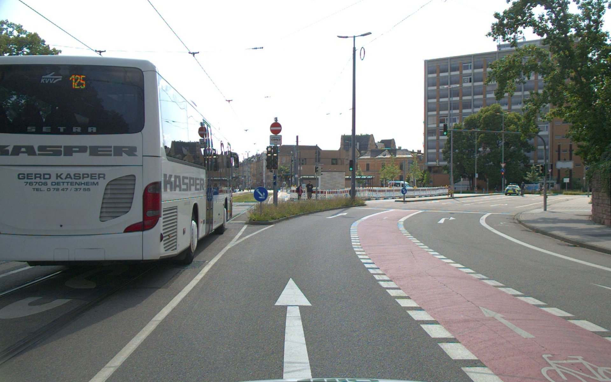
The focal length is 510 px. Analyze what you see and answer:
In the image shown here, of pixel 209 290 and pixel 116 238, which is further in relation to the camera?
pixel 209 290

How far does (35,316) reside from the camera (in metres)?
5.97

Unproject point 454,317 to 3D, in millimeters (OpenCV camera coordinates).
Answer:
(1774, 1519, 6335)

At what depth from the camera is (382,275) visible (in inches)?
364

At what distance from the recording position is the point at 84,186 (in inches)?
271

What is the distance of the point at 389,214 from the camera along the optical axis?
1139 inches

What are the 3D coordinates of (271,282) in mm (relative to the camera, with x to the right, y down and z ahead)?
(-630, 1453, 8323)

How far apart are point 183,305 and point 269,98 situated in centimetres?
1910

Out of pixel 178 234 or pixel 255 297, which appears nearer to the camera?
pixel 255 297

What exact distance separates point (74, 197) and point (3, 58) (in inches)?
80.1

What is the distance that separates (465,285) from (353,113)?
30676 mm

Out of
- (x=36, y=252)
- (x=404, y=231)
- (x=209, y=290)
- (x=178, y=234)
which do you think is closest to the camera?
(x=36, y=252)

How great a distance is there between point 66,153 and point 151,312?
7.82 feet

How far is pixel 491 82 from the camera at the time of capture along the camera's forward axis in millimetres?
33096

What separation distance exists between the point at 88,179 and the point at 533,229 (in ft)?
62.4

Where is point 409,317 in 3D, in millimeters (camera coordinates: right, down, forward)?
(1191, 1488, 6197)

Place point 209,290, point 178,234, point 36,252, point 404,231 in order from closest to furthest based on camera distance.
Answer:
point 36,252 → point 209,290 → point 178,234 → point 404,231

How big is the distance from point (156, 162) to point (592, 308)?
6.18 meters

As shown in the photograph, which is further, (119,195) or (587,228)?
(587,228)

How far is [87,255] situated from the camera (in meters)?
6.89

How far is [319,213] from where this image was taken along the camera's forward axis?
2845 centimetres

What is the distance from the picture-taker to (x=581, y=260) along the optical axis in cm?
1205

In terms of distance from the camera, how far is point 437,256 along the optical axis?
12.0 m
